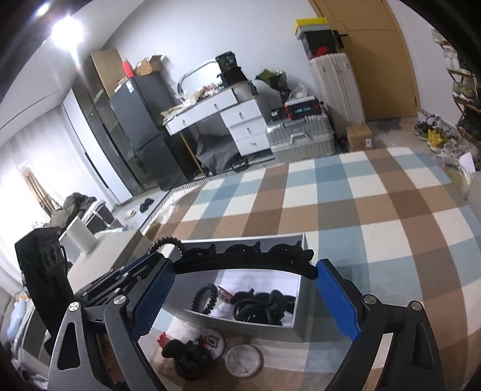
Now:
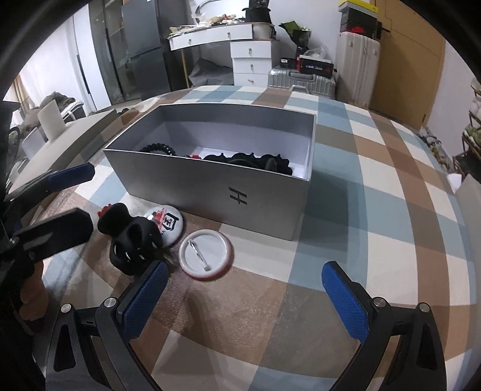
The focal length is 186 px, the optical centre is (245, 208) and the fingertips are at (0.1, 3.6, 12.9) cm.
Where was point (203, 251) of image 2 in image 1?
[242, 360]
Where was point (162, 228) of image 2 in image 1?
[209, 346]
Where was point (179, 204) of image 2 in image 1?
[217, 328]
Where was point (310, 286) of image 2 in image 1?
[321, 370]
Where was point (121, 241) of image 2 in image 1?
[183, 363]
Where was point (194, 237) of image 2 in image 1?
[233, 351]
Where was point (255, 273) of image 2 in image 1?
[280, 369]
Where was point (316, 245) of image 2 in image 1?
[323, 341]
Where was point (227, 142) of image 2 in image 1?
[244, 271]
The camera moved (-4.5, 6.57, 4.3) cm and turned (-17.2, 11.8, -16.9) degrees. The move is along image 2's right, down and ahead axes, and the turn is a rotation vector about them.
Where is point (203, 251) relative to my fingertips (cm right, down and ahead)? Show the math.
Same point in image 1: (242, 360)
Lens distortion: too large to triangulate
Depth ~ 13.7 cm
Right of the camera ~ -3.3 cm
Down from the camera ~ 3.3 cm
From the fingertips = (right, down, depth) - fingertips = (-3.3, 3.3, 13.7) - (0.1, 3.6, 12.9) = (-3.4, -0.3, 0.8) cm
If I closed now, would that point be between the fingertips? maybe
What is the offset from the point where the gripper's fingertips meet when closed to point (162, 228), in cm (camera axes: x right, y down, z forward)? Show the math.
Same point in image 1: (209, 346)
Lens distortion: too large to triangulate
Depth ~ 14.6 cm
Right of the camera ~ -7.1 cm
Down from the camera ~ 1.6 cm
From the fingertips = (right, down, depth) - fingertips = (-7.1, 1.6, 14.6) - (0.1, 3.6, 12.9) = (-7.2, -2.0, 1.7) cm
If I closed now, would that point be between the fingertips? no
